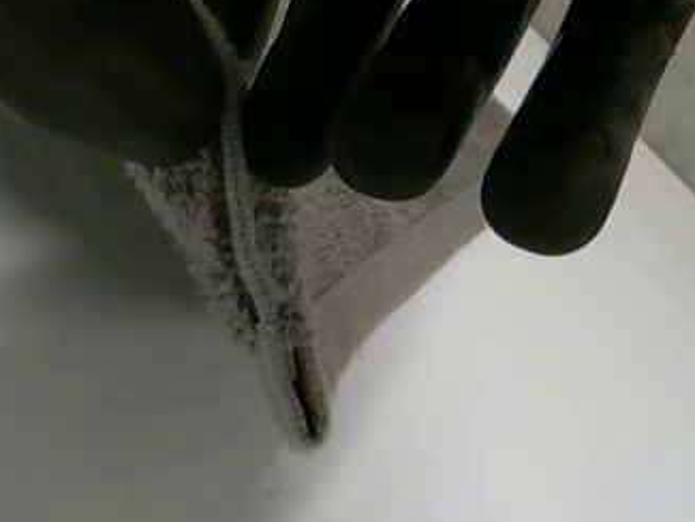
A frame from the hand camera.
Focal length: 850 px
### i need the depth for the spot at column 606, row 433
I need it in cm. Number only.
32.1

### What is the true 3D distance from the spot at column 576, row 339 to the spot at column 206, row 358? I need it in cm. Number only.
19.0

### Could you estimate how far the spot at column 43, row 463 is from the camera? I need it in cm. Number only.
17.1

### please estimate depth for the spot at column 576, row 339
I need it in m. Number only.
0.355

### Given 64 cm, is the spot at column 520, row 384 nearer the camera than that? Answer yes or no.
yes

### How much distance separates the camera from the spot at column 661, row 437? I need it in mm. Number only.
349

